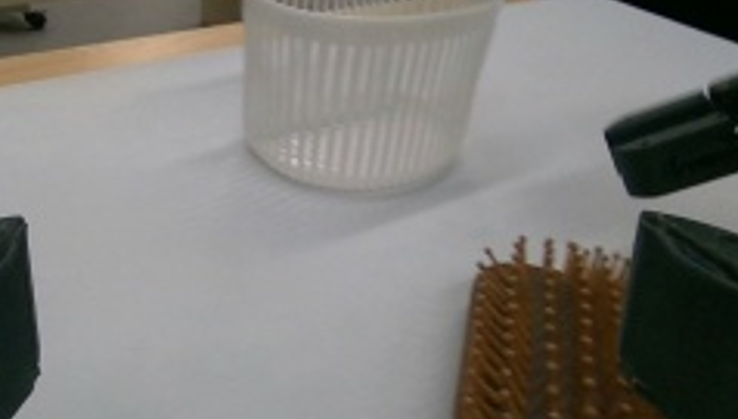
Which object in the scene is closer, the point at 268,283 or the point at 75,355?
the point at 75,355

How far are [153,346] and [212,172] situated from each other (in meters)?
0.126

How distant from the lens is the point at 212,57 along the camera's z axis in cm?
46.8

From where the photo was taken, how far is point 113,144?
0.350 meters

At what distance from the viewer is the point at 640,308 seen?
0.317 feet

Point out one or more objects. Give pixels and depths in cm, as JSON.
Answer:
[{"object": "basket", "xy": [367, 66], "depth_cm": 30.2}]

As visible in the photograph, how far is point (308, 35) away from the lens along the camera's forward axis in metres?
0.292

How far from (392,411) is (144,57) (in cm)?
36.8

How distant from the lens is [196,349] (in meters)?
0.241

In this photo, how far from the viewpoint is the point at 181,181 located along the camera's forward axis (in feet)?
1.088

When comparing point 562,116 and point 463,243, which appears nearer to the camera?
point 463,243

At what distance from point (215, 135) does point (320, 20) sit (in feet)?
0.389

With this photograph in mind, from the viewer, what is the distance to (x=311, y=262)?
29.5cm

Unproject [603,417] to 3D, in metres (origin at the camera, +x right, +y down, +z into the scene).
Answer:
(0.068, 0.062, 0.215)

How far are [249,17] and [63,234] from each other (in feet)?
0.434

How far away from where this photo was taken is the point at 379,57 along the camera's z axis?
0.300m

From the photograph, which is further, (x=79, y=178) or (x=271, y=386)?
(x=79, y=178)

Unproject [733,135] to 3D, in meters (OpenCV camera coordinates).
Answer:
(0.130, -0.027, 0.268)
